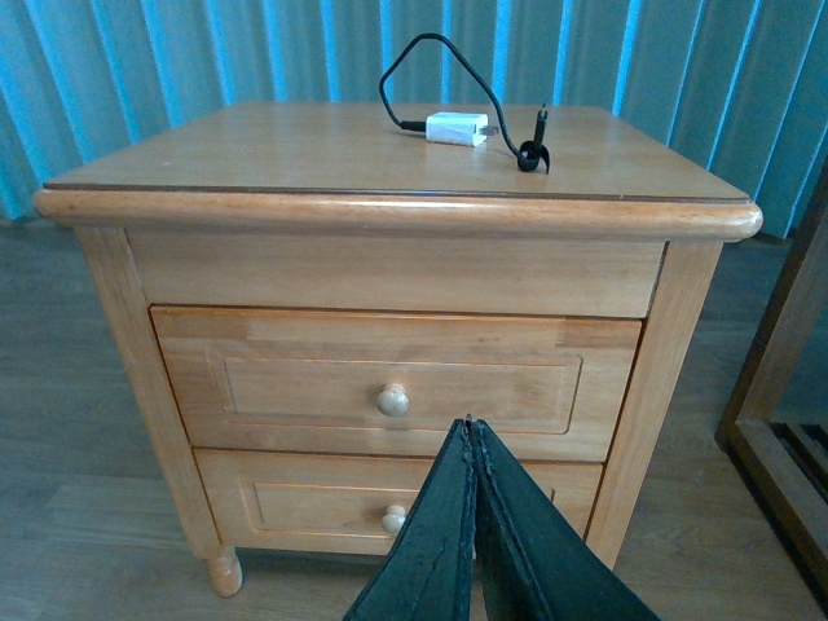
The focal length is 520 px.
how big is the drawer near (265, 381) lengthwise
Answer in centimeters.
Looks like 36.8 cm.
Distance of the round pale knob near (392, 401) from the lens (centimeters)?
40.0 cm or so.
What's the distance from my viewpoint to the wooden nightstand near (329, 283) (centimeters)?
The camera is 37.0 cm from the wooden nightstand near (329, 283).
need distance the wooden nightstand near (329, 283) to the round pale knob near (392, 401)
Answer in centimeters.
I'd say 10.4 cm.
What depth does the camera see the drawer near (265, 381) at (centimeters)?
41.9 cm.
